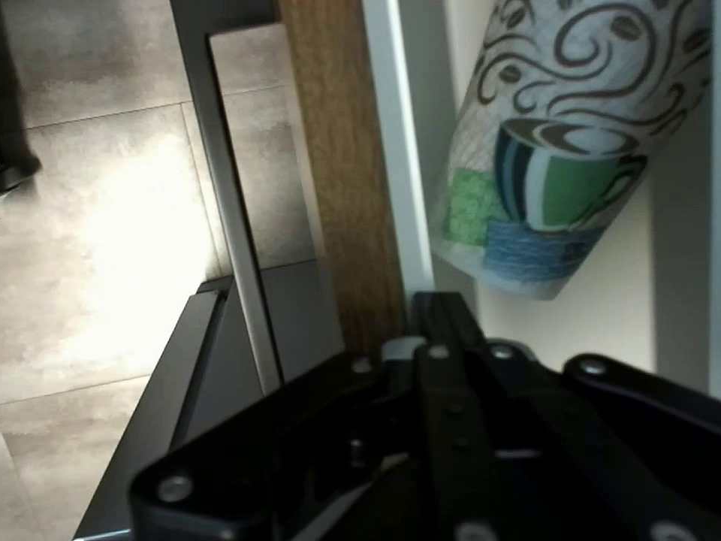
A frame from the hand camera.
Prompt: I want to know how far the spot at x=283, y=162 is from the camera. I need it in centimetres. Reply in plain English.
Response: The distance from the camera to the spot at x=283, y=162 is 94.4 cm.

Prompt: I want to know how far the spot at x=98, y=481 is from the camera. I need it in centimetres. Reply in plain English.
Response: The distance from the camera to the spot at x=98, y=481 is 107.0 cm.

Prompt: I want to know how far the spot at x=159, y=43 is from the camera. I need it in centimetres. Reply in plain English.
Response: The distance from the camera to the spot at x=159, y=43 is 87.4 cm.

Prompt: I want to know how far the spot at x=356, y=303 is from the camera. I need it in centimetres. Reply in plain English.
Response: The distance from the camera to the spot at x=356, y=303 is 16.6 cm.

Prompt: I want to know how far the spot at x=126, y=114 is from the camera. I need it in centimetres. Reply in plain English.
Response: The distance from the camera to the spot at x=126, y=114 is 89.8 cm.

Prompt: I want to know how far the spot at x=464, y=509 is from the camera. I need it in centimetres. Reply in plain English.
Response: The distance from the camera to the spot at x=464, y=509 is 7.3 cm.

